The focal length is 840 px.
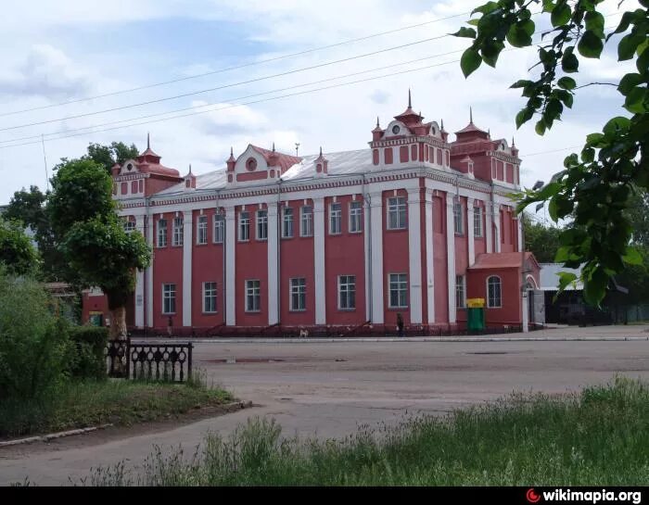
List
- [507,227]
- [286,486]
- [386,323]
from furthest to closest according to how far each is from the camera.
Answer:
[507,227]
[386,323]
[286,486]

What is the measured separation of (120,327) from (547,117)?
1519cm

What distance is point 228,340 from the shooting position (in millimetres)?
47219

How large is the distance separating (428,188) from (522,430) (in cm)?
3825

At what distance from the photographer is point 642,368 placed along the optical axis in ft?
67.8

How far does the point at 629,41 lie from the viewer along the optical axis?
16.2 ft

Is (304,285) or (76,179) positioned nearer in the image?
(76,179)

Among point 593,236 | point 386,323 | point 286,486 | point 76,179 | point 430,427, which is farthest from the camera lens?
point 386,323

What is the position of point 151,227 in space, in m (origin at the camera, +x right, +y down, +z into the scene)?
(-11.68, -1.69, 56.56)

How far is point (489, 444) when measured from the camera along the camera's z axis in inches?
317

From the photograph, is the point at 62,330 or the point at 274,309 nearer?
the point at 62,330

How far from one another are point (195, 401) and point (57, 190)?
7134mm

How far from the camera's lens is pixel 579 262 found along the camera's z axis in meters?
5.16

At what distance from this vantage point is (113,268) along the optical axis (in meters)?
18.3

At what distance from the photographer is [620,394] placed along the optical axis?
10.8 metres

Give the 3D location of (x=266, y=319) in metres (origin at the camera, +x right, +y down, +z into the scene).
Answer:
(-3.55, 4.09, 51.25)

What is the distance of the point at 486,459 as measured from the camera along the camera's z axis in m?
7.15

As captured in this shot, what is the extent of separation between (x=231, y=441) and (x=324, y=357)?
63.0ft

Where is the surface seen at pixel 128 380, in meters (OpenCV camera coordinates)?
(-3.56, 2.33, 15.22)

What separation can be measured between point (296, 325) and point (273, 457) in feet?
139

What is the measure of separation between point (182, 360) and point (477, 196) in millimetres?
38208

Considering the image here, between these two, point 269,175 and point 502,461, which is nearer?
point 502,461

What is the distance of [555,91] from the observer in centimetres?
567
